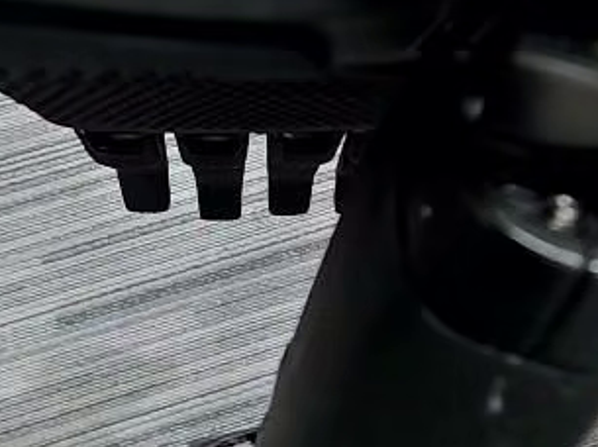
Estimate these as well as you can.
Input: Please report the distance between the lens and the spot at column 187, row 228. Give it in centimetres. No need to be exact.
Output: 64
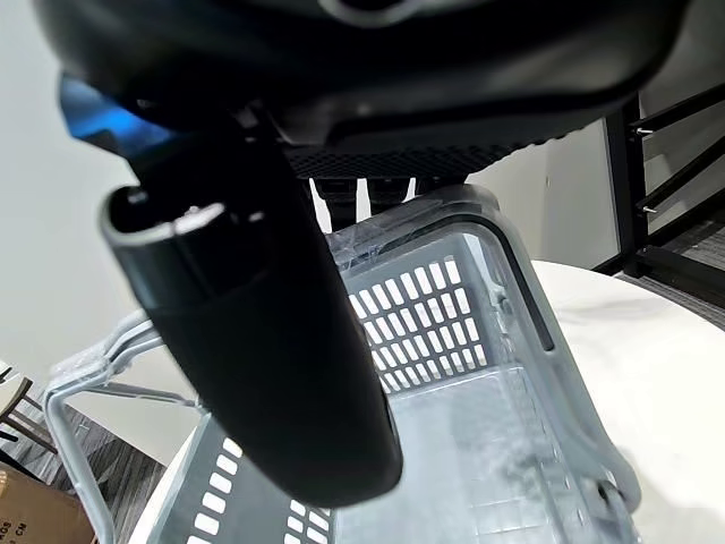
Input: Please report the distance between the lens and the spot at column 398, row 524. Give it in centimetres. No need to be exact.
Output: 34
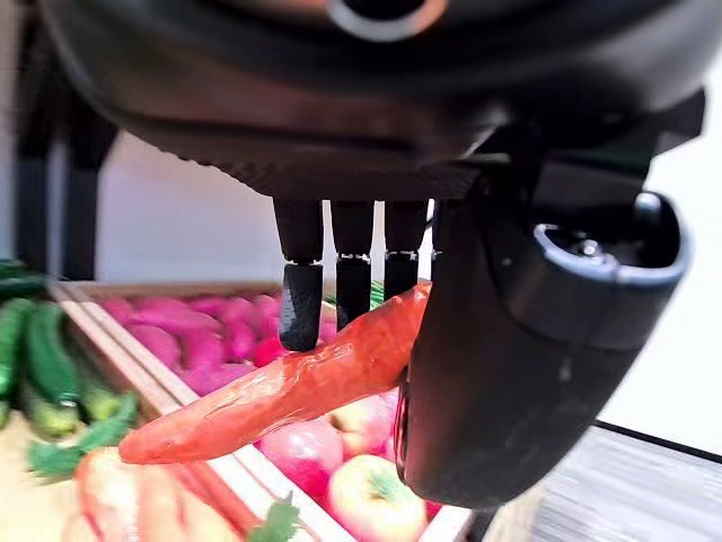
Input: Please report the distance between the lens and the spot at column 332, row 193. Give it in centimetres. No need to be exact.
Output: 9
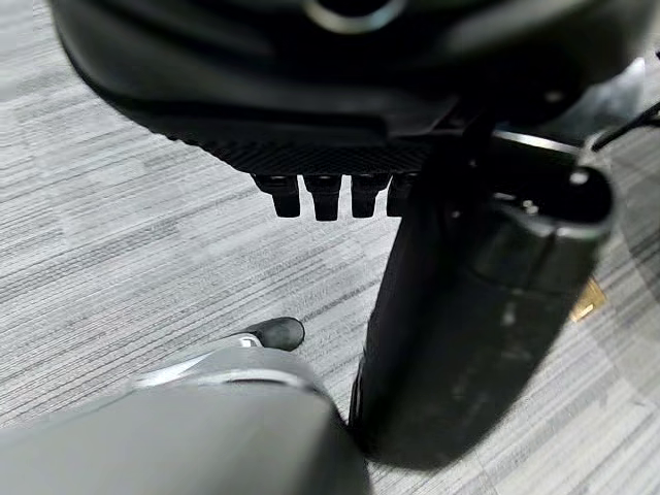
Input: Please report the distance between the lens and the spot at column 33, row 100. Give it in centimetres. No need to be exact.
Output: 63
